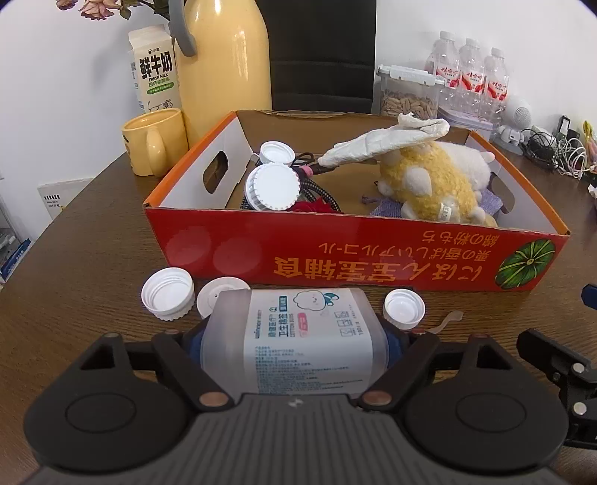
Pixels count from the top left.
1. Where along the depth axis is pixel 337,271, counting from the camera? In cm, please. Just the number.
18.7
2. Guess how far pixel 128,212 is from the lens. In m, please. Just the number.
0.290
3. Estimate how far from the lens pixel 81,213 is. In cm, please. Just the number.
29.8
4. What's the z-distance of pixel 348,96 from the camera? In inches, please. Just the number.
16.8
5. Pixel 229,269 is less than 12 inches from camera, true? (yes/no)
Yes
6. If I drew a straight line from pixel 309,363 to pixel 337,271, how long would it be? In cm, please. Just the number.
9.9
